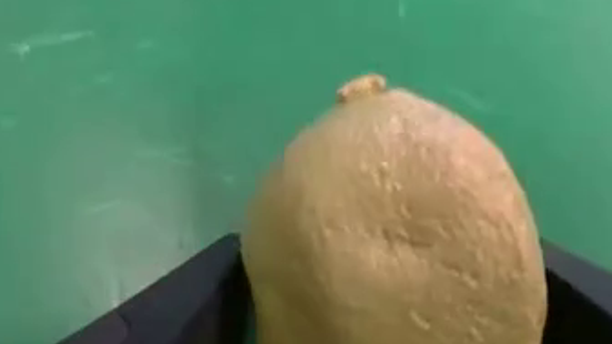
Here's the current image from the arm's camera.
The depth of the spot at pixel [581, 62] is 12 cm.
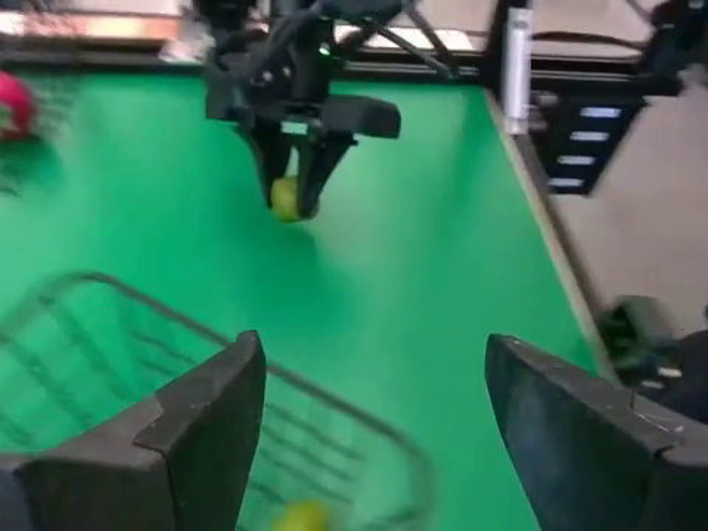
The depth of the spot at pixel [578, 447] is 7 cm.
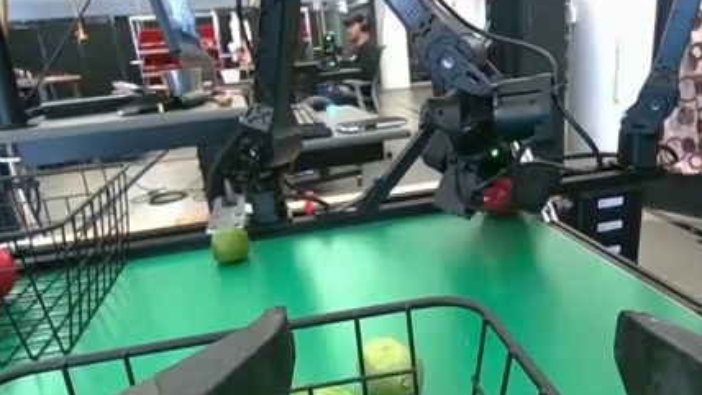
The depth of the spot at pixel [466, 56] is 56 cm.
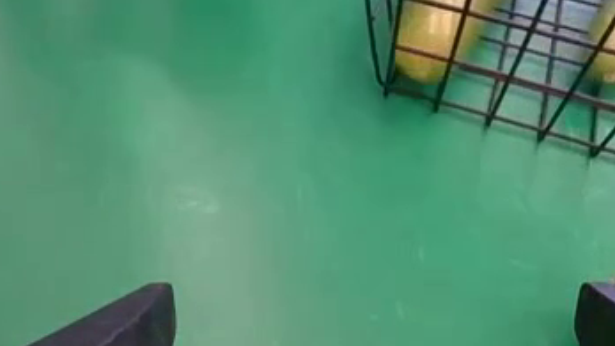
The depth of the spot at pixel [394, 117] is 27 cm.
